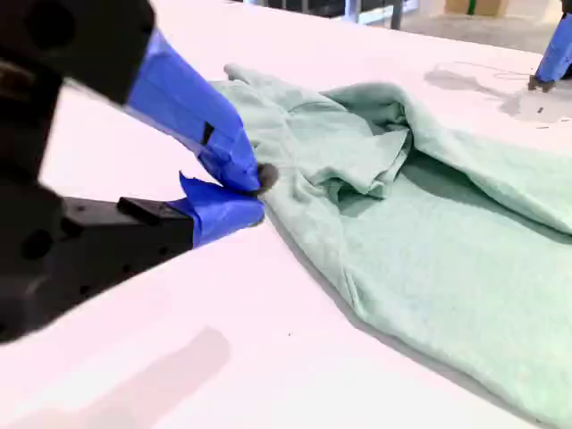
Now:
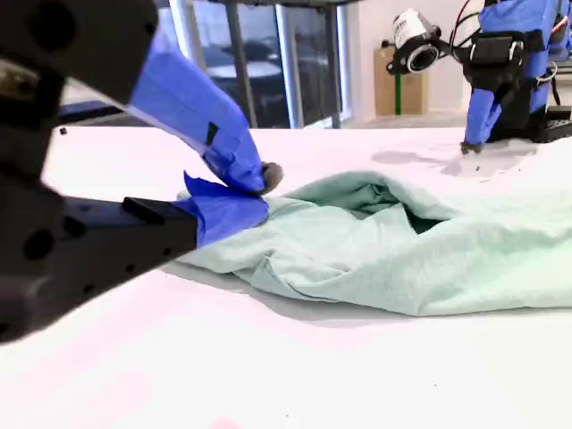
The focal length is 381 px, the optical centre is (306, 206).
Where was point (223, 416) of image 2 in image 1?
[223, 324]
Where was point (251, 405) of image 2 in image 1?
[248, 319]
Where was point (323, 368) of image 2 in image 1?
[318, 298]
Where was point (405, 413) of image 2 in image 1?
[381, 353]
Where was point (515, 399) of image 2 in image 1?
[486, 362]
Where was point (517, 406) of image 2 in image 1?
[485, 368]
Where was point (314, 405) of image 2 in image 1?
[303, 330]
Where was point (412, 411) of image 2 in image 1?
[388, 353]
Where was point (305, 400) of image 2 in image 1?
[296, 324]
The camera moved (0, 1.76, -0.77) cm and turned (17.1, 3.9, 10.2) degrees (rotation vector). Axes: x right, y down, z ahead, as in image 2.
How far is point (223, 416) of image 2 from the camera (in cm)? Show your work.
Same point in image 1: (223, 324)
Lens distortion: too large to triangulate
Depth by eye ≈ 12.6 cm
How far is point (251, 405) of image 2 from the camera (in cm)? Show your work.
Same point in image 1: (248, 319)
Lens distortion: too large to triangulate
Depth by eye ≈ 12.9 cm
